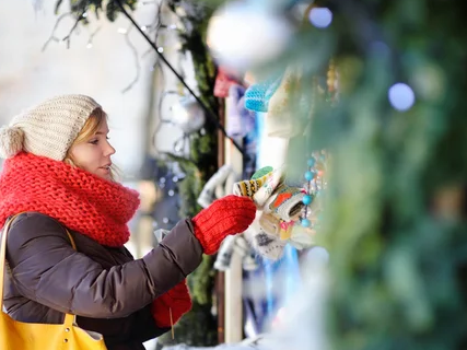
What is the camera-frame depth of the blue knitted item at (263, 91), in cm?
498.4
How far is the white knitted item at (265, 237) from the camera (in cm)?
564.8
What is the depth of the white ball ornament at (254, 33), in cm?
186.4
